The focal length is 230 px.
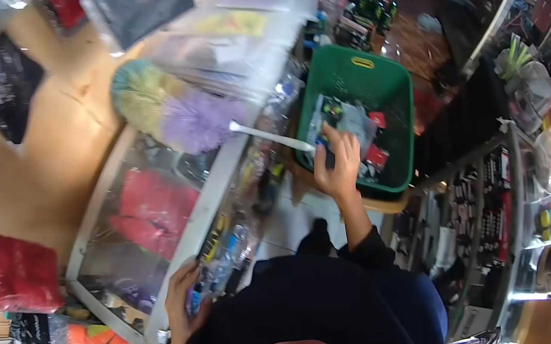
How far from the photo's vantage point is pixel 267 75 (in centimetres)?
48.5

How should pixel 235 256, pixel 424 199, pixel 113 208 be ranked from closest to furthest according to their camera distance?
pixel 113 208, pixel 235 256, pixel 424 199

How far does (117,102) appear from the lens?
0.441 meters

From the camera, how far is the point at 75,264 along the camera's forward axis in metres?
0.364

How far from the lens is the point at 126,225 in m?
0.432

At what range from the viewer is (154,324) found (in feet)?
1.091

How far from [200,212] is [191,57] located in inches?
13.77

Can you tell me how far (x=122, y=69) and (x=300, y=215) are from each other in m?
1.253

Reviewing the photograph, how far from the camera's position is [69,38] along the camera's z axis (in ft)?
0.828

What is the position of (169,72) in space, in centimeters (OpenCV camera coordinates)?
(-23.7, -22.8, 45.9)

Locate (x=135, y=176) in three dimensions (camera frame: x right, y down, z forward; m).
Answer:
(-0.307, 0.012, 0.450)

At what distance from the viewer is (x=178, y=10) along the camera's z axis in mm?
213

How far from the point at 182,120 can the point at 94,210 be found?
1.005 ft

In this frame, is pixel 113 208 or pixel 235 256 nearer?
pixel 113 208

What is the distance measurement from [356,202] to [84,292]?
1.994ft

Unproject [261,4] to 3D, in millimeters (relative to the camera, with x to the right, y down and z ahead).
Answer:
(-24, -452, 511)

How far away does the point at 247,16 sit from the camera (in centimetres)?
50.6

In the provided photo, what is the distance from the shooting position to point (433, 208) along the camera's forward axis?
920 mm

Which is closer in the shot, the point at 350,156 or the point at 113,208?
the point at 350,156

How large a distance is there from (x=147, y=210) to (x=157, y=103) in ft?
0.749

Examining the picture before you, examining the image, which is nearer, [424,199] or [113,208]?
[113,208]

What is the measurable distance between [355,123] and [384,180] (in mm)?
281

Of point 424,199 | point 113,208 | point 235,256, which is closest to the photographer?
point 113,208
